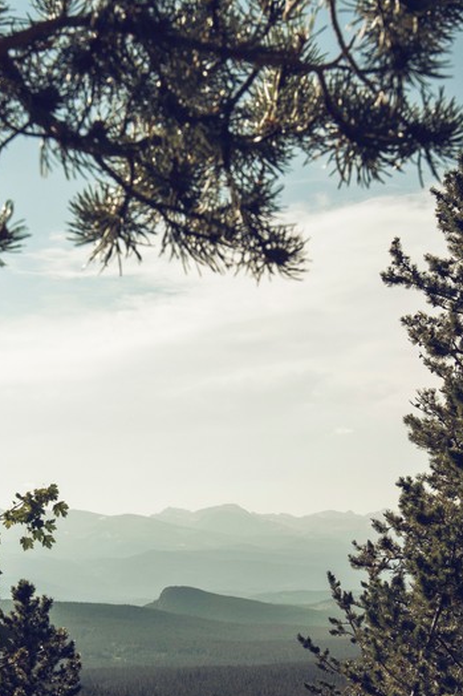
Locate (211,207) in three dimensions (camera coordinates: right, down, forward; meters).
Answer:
(-0.11, -0.74, 4.91)

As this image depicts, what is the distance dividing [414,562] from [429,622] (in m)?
1.28

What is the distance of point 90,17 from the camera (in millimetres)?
4245

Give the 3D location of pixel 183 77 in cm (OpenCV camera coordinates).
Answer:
(-24, -131, 452)

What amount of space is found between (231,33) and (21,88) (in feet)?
3.72

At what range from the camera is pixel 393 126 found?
454cm

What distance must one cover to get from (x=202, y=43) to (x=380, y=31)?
2.78 feet

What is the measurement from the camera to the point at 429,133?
4564 millimetres

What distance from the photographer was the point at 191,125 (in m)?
4.57

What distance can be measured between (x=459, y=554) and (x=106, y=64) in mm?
15784

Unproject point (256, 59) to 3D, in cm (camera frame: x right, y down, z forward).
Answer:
(11, -135, 438)

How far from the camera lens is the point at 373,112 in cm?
457

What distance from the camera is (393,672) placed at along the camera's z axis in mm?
19518

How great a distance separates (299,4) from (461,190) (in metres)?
21.8

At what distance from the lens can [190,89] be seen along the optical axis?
178 inches

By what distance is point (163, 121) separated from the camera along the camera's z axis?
15.0 ft

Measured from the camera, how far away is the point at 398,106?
179 inches

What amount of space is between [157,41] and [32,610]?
13563mm
